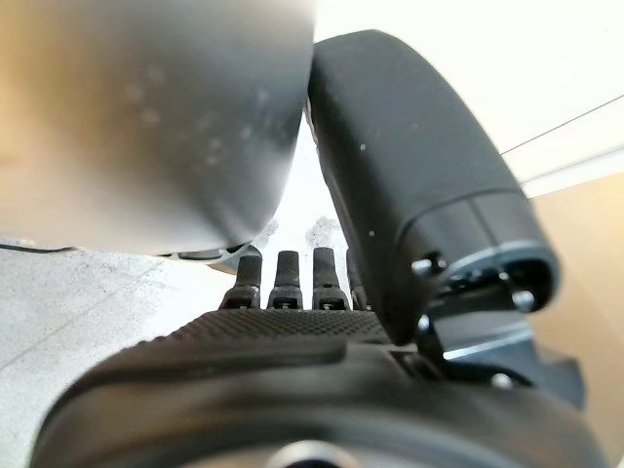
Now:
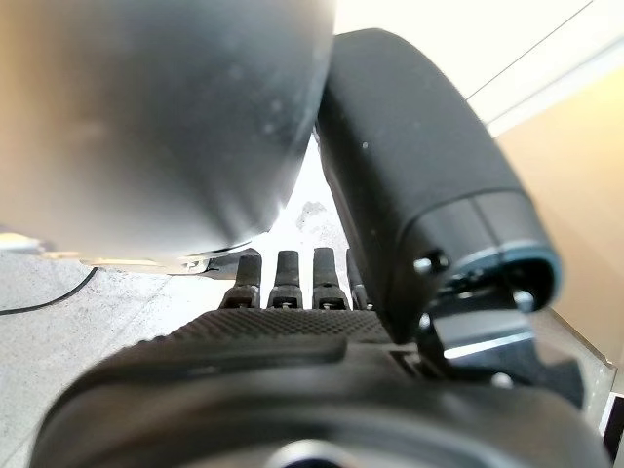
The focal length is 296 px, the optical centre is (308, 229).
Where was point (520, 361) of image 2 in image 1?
on the gripper
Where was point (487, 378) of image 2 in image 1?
on the gripper
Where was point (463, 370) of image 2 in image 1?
on the gripper
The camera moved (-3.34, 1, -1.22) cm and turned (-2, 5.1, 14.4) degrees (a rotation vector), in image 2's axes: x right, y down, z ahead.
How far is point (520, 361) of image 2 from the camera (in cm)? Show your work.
In image 1: it moves with the camera, so can't triangulate
Depth ≈ 5.0 cm
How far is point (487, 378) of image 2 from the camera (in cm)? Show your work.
In image 1: it moves with the camera, so can't triangulate
Depth ≈ 5.0 cm
